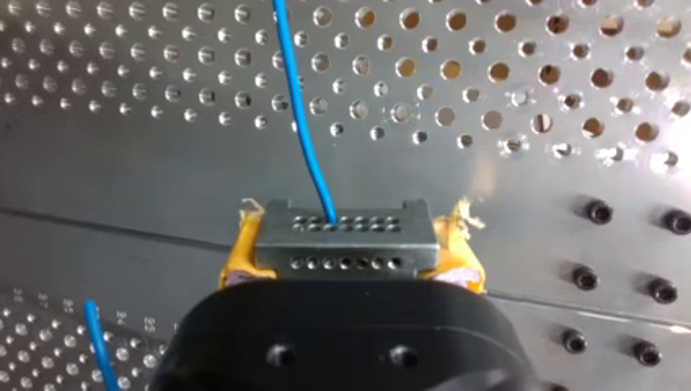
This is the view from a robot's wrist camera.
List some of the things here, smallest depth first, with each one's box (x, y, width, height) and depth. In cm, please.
black screw: [390, 345, 29, 23]; 7.5 cm
black screw: [266, 344, 31, 24]; 7.5 cm
black screw: [663, 210, 28, 25]; 20.2 cm
black screw: [649, 279, 29, 26]; 20.9 cm
black screw: [587, 200, 26, 25]; 21.0 cm
black screw: [634, 340, 28, 27]; 21.4 cm
black screw: [572, 266, 28, 26]; 21.7 cm
black screw: [562, 329, 25, 25]; 22.4 cm

